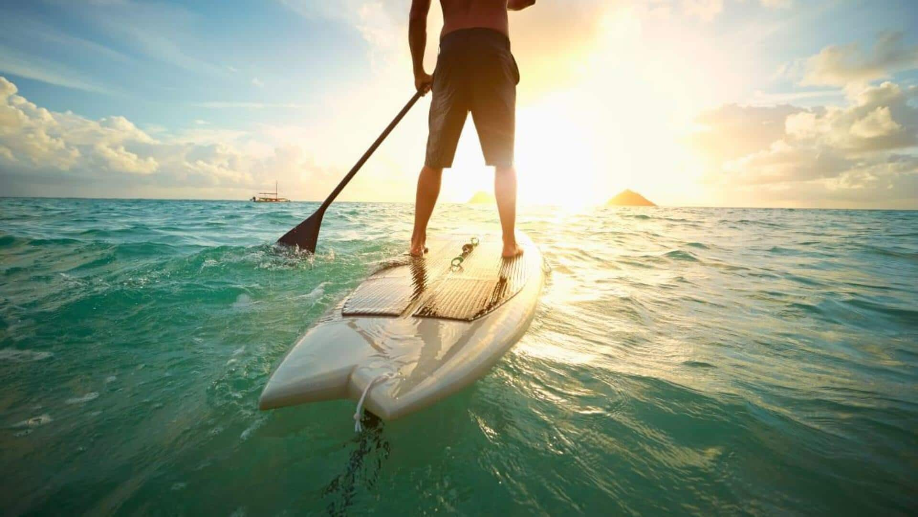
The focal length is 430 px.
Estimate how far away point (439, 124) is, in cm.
212.8
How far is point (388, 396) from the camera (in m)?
0.968
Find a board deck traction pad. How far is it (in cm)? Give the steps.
Location: (441, 283)
Opposite edges: (345, 302), (527, 270)
Apparent size = √((527 − 345)² + (302 − 270)²) = 185 px
True size ≈ 71.9 cm
Distance = focal length × true size ÷ apparent size = 430 × 71.9 ÷ 185 = 167.1 cm
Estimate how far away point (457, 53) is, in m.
2.024
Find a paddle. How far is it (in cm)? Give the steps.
Location: (314, 220)
Opposite edges: (294, 244), (420, 91)
Apparent size = √((420 − 294)² + (244 − 91)²) = 198 px
True size ≈ 134.1 cm
Distance = focal length × true size ÷ apparent size = 430 × 134.1 ÷ 198 = 291.2 cm
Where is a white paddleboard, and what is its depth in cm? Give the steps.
Location: (416, 329)
Opposite edges: (259, 406), (542, 268)
Apparent size = √((542 − 259)² + (406 − 268)²) = 315 px
True size ≈ 90.7 cm
Distance = focal length × true size ÷ apparent size = 430 × 90.7 ÷ 315 = 123.8 cm
